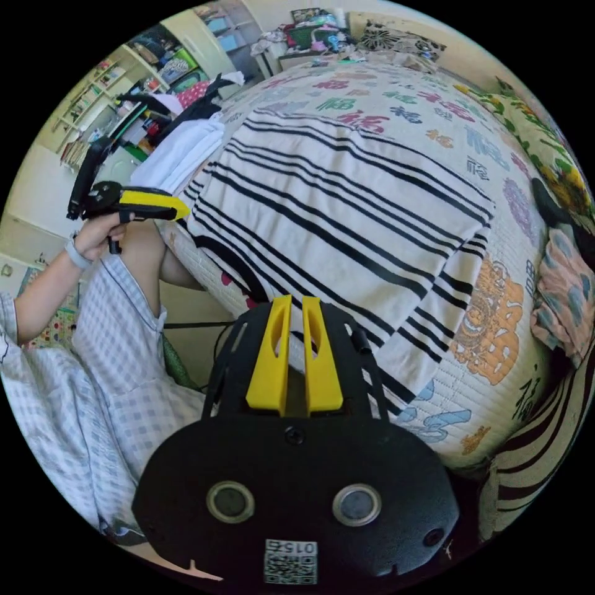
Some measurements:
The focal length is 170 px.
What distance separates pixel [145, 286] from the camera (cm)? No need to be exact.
29 cm

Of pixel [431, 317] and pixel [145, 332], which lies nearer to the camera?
Pixel [431, 317]

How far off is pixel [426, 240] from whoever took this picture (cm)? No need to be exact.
17 cm

